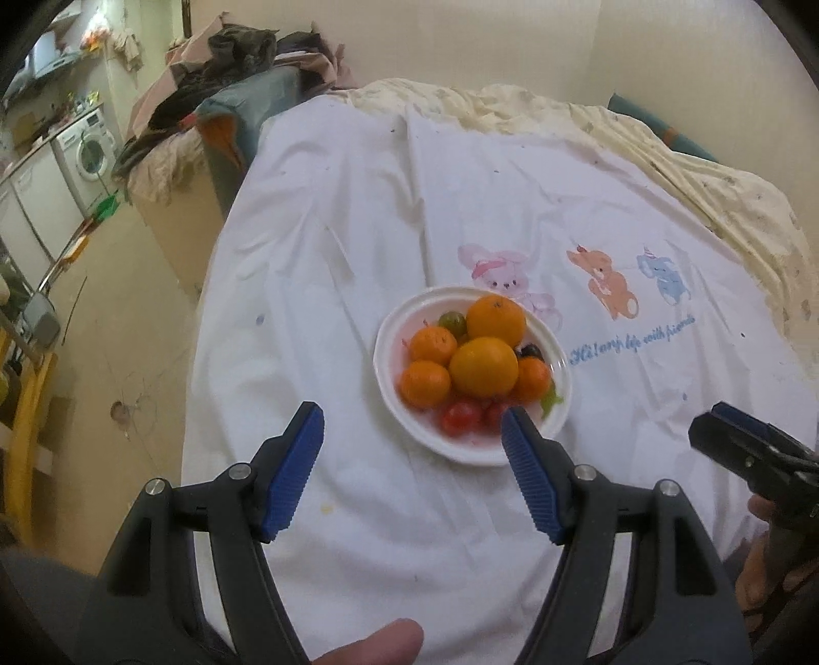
<question>Fingers open to 2.4 centimetres. Is the red tomato at [461, 416] too wide for them?
[a] Yes
[b] No</question>
<answer>a</answer>
<question>When the green fruit at [453, 322] is moved to the white plate at [479, 448], is the motion up or down in the image?
[a] up
[b] down</question>
<answer>b</answer>
<question>Could you work out how the red tomato at [461, 416] must move to reach the white plate at [479, 448], in terms of the camera's left/right, up/down and forward/back?
[a] 2 centimetres to the right; 3 centimetres down; 1 centimetre back
[b] 2 centimetres to the right; 3 centimetres up; 1 centimetre back</question>
<answer>a</answer>
